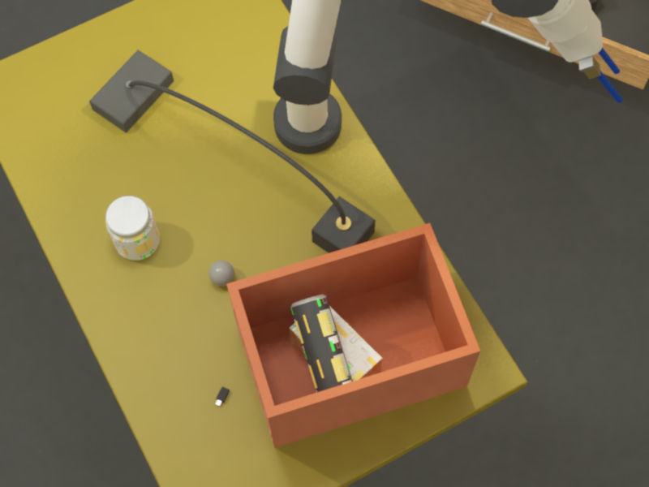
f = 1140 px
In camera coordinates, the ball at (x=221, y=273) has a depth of 1.74 m.
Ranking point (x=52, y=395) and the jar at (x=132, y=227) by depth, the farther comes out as point (x=52, y=395).
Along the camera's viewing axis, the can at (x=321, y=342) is 1.58 m out.
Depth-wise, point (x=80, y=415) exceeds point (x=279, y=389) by 0.78 m.
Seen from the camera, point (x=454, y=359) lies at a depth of 1.54 m.
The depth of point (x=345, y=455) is 1.66 m.
